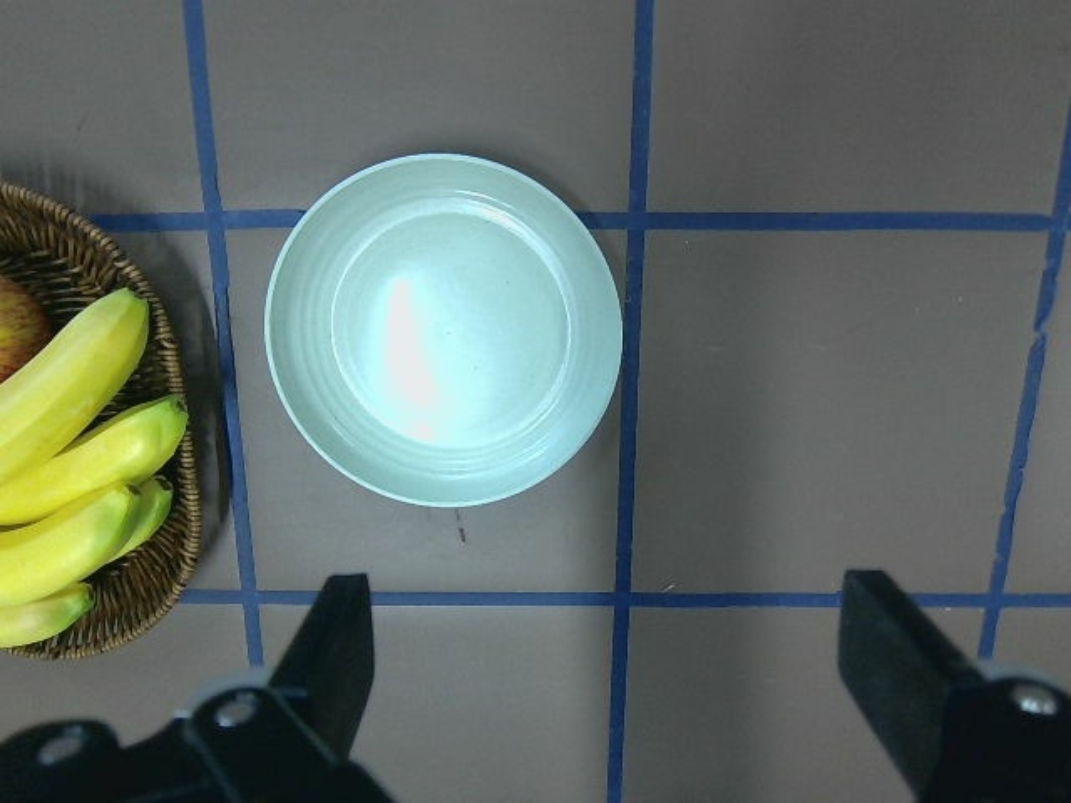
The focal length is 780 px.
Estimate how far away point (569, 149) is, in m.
0.433
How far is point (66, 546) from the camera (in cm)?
41.0
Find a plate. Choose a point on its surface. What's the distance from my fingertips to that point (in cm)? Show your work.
Where the fingertips would meet: pixel (605, 589), depth ≈ 15.9 cm
Plate: pixel (444, 310), depth ≈ 45.0 cm
Forward = object depth − fingertip depth = 45.0 − 15.9 = 29.1 cm
Right of the fingertips ≈ -7.1 cm
Down from the fingertips ≈ -9.0 cm
Straight-line distance = √(forward² + right² + down²) = √(29.1² + (-7.1)² + (-9.0)²) = 31.3 cm
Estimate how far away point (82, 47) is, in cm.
42.1
